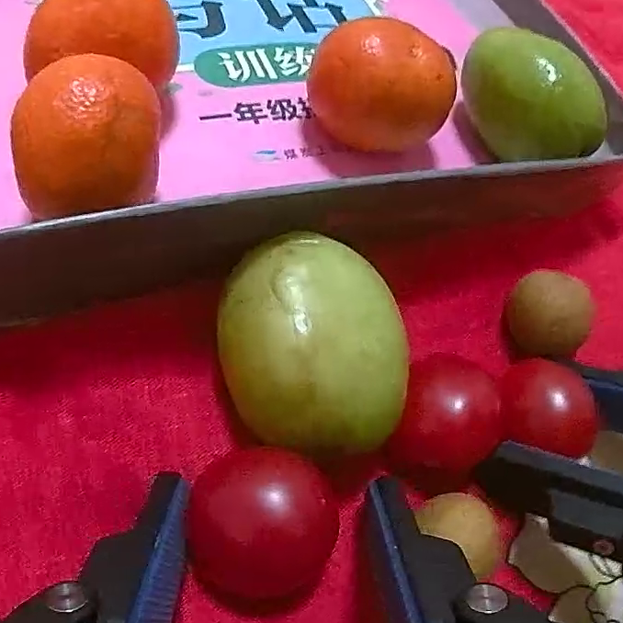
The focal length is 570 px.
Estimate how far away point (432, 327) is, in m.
0.147
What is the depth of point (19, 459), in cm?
10.7
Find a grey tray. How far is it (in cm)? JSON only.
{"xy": [204, 244], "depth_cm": 11.6}
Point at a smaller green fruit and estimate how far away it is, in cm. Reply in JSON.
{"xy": [535, 93], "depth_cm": 14.1}
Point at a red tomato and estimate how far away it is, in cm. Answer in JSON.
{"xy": [264, 525], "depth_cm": 10.0}
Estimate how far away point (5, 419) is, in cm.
10.9
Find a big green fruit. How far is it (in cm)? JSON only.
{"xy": [311, 345], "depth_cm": 10.5}
